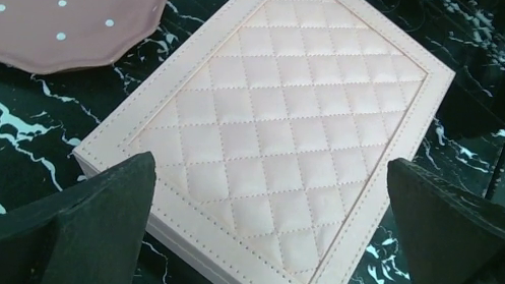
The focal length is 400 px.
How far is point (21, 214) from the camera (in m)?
0.088
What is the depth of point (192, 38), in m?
0.263
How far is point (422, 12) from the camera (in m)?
0.500
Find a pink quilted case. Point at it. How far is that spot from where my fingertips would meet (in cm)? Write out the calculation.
Where the fingertips would meet: pixel (272, 168), depth ≈ 14.9 cm
Pink quilted case: pixel (272, 122), depth ≈ 25.9 cm
Ahead = object depth - fingertip depth = 25.9 - 14.9 = 11.0 cm
Right of the fingertips ≈ -0.1 cm
Down from the fingertips ≈ -1.5 cm
Total distance = √(ahead² + right² + down²) = √(11.0² + (-0.1)² + (-1.5)²) = 11.1 cm
